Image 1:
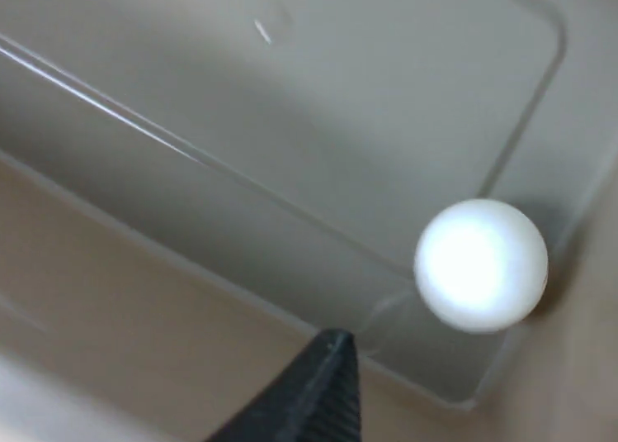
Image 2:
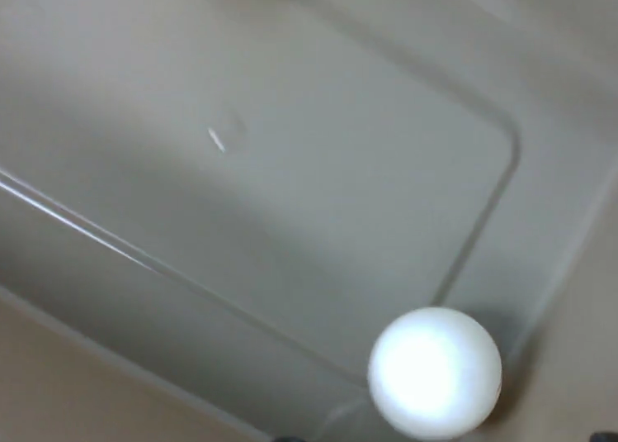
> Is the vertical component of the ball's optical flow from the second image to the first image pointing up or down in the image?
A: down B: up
B: up
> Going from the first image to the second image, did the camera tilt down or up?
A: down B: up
B: up
